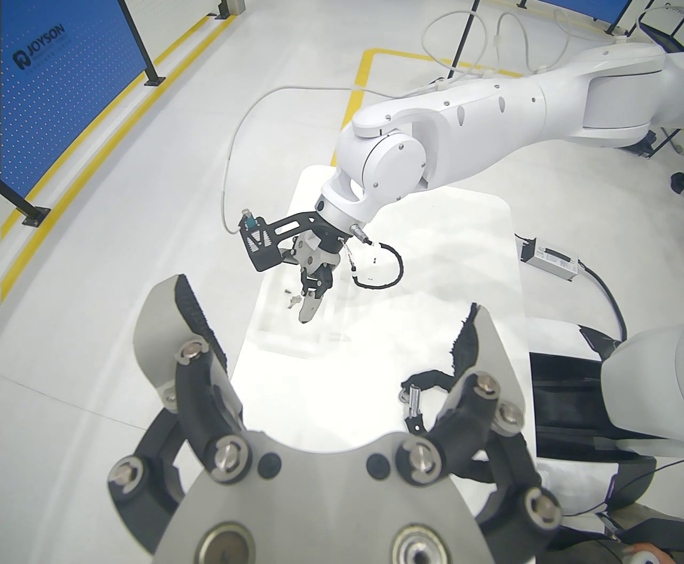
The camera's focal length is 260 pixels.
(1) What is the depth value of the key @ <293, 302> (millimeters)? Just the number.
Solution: 552
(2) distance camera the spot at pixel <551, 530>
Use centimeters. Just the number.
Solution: 5.3
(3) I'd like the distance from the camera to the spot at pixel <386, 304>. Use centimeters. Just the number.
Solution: 57.3
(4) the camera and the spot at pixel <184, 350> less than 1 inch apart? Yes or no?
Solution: No.
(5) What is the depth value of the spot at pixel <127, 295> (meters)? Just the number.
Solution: 1.244
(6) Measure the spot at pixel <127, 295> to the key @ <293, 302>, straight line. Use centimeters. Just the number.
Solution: 115.7
